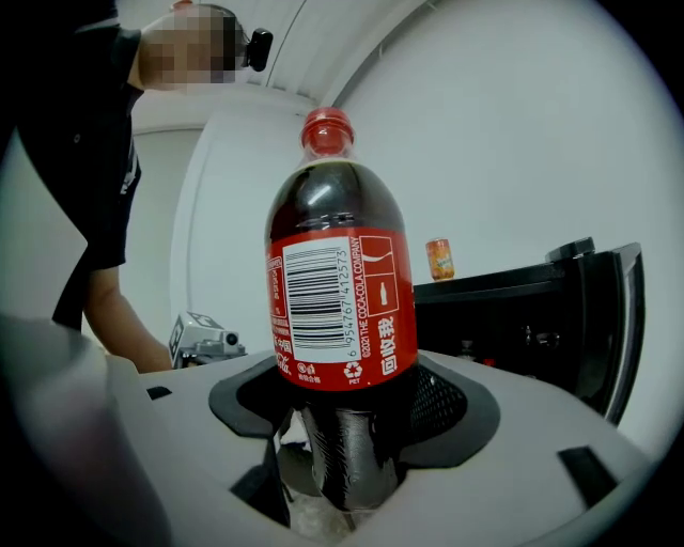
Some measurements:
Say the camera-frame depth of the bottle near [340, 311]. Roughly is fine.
7 centimeters.
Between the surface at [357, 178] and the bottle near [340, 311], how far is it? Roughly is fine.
7 centimeters.
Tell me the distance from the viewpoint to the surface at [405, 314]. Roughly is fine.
8 centimeters.
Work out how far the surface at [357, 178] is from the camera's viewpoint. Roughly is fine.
8 centimeters.
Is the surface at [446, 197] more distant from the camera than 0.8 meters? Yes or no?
No.
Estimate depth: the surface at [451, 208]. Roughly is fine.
53 centimeters.
